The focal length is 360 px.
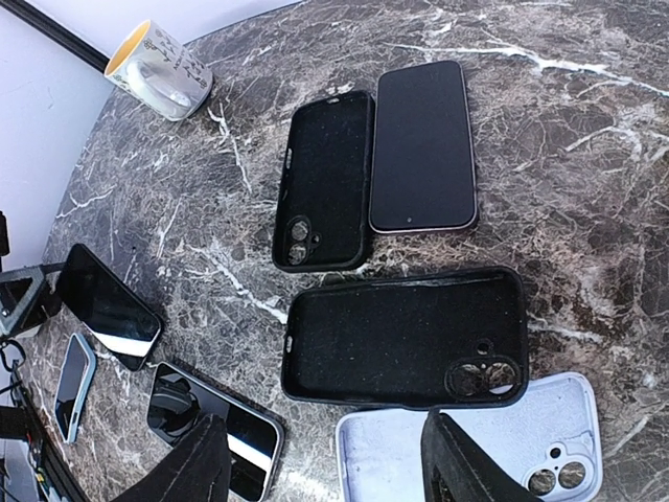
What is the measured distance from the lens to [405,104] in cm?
25.0

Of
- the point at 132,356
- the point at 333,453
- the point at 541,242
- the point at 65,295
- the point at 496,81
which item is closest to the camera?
the point at 541,242

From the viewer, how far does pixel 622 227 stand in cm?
16.0

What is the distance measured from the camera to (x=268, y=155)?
1.042ft

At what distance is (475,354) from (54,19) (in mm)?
947

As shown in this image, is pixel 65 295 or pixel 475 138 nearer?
pixel 475 138

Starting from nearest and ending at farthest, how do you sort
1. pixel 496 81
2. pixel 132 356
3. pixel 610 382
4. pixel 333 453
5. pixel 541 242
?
pixel 610 382 → pixel 541 242 → pixel 333 453 → pixel 496 81 → pixel 132 356

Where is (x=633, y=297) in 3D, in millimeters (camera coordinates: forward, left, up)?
(148, -174, -26)

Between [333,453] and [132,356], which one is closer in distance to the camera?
[333,453]

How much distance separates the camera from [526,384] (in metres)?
0.149

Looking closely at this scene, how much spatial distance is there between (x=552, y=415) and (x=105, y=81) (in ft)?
3.211

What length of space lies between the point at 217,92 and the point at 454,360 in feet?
1.299

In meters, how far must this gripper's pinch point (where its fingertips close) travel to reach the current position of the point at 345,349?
0.123

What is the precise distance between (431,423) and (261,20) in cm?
50.5

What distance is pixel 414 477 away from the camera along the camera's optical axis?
6.90 inches

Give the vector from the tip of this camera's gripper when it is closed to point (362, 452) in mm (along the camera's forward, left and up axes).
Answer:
(102, -23, -71)

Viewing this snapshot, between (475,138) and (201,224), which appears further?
(201,224)

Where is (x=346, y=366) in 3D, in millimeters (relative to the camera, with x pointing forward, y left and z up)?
(211, -14, -70)

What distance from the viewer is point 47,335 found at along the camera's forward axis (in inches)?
19.02

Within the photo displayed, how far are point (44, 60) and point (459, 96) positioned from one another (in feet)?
2.793

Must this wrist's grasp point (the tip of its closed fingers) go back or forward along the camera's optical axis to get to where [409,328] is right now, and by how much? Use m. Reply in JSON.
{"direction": "forward", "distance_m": 0.105}

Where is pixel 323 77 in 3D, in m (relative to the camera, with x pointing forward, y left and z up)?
(0.315, 0.001, 0.166)

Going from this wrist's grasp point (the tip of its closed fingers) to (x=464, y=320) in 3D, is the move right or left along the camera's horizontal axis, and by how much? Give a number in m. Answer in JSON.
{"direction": "right", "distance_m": 0.076}

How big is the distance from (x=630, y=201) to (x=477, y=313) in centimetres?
12.3

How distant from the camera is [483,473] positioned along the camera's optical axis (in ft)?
0.198

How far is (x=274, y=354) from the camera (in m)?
0.251

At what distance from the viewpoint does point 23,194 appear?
572mm
